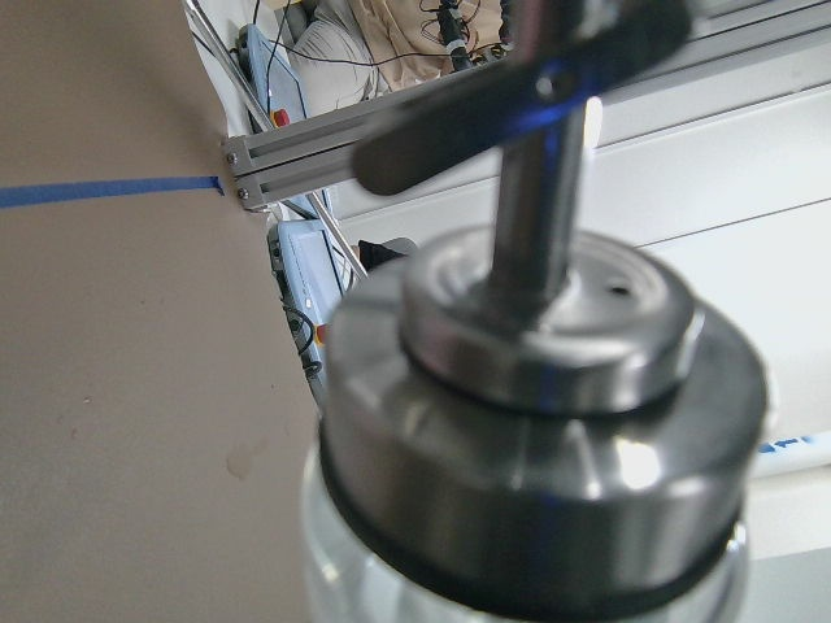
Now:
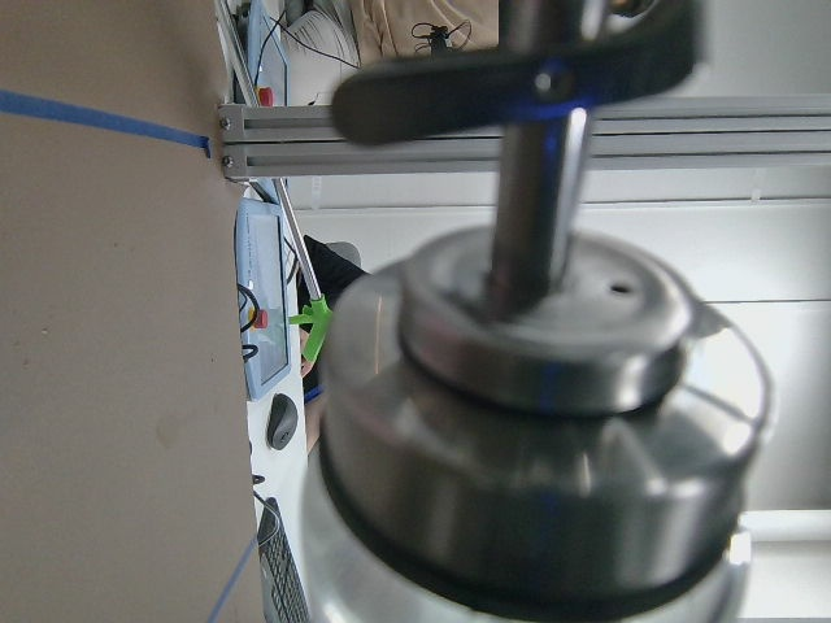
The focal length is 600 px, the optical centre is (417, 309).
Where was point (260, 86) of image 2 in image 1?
[273, 110]
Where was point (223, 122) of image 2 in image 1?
[230, 157]
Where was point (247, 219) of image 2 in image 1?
[291, 241]
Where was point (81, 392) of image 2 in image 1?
[138, 448]
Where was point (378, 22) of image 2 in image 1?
[381, 14]
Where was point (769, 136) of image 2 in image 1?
[794, 18]
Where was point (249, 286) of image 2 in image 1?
[306, 304]
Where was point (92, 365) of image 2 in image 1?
[144, 420]
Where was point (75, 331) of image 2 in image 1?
[119, 392]
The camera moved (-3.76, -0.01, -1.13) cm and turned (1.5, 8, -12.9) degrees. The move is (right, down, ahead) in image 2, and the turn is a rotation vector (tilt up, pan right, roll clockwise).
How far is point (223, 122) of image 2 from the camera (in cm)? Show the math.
Same point in image 1: (230, 157)
Lens distortion: small
Corrected for the turn = (230, 157) rotated by (-1.5, -8, 12.9) degrees = (175, 117)
Shift in x = 175 - 223 = -48 px
Pixels from centre = 175 - 417 = -242 px
Depth = (focal length * move right - pixels from centre * move ahead) / shift = (600 * (-3.76) - (-242) * (-1.13)) / (-48) = (-2256 - 273.46) / (-48) = -2529.46 / (-48) = 52.7 cm
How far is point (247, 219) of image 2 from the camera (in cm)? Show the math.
Same point in image 1: (291, 241)
Lens distortion: small
Corrected for the turn = (291, 241) rotated by (-1.5, -8, 12.9) degrees = (219, 218)
Shift in x = 219 - 247 = -28 px
Pixels from centre = 219 - 417 = -198 px
Depth = (focal length * move right - pixels from centre * move ahead) / shift = (600 * (-3.76) - (-198) * (-1.13)) / (-28) = (-2256 - 223.74) / (-28) = -2479.74 / (-28) = 88.6 cm
